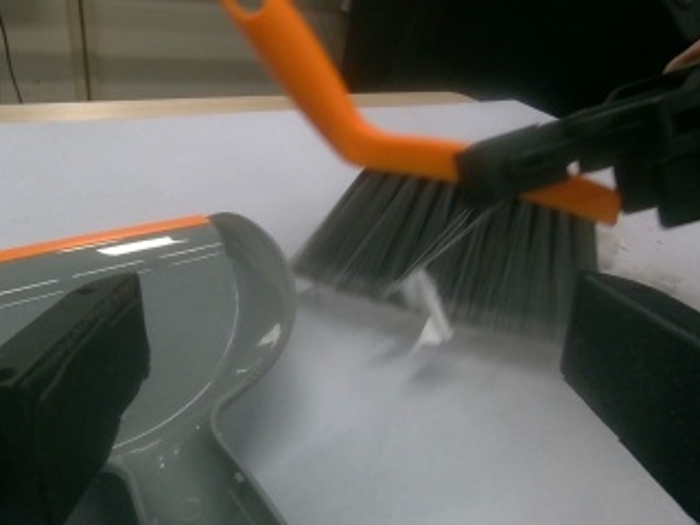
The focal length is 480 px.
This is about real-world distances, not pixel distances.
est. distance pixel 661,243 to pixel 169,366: 38.1 cm
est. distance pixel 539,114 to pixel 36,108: 59.1 cm
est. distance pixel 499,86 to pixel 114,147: 112.9 cm
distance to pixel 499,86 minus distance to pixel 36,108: 84.5 cm
